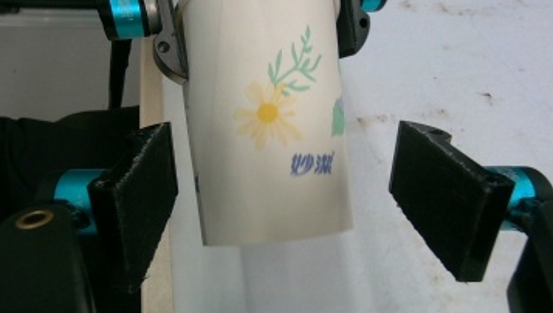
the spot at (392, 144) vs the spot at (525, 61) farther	The spot at (525, 61).
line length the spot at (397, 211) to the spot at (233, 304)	11 cm.
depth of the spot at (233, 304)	17 cm.
